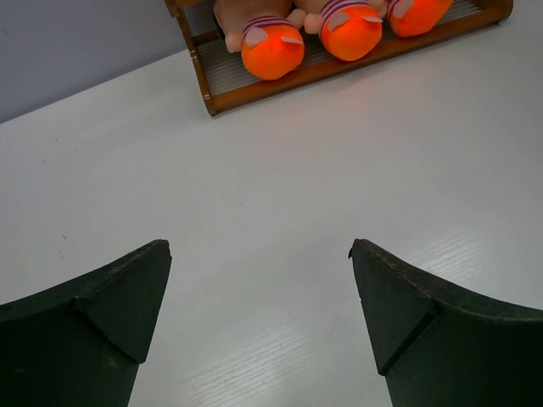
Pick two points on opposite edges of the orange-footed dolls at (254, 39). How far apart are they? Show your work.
Actual span ≈ 10.9 cm
Opposite edges: (225, 39), (301, 39)
Span in pixels = 301 - 225 = 76 px
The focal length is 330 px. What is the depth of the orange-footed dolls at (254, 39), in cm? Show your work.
Distance from the camera = focal length × actual span / span in pixels = 330 × 10.9 / 76 = 47.3 cm
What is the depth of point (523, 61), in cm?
47.8
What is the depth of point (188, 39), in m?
0.505
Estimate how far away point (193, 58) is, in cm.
51.2
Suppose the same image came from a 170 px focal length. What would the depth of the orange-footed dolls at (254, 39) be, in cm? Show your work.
Distance from the camera = focal length × actual span / span in pixels = 170 × 10.9 / 76 = 24.4 cm
